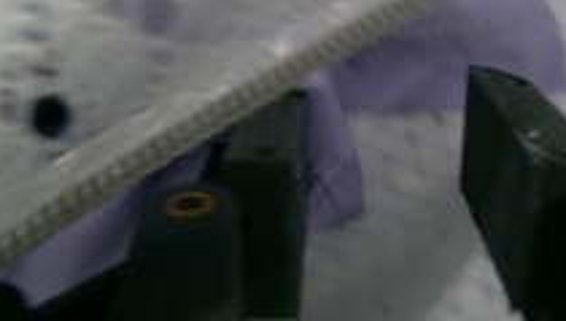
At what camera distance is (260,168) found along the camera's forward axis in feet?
0.26

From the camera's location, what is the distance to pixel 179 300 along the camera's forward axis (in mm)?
63

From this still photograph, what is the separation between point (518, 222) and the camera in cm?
7.9

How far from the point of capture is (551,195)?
0.244 feet

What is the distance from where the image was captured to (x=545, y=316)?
0.260 ft

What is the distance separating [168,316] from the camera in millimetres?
61

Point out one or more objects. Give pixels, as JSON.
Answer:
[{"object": "zipper", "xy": [297, 57]}, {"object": "purple cloth", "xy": [459, 47]}]

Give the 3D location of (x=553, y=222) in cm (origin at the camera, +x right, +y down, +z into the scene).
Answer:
(3.6, 0.8, 7.5)

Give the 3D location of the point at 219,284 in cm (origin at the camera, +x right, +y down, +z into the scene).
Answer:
(-0.7, 1.3, 6.5)

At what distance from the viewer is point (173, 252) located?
7.0 cm

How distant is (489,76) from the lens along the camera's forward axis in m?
0.09
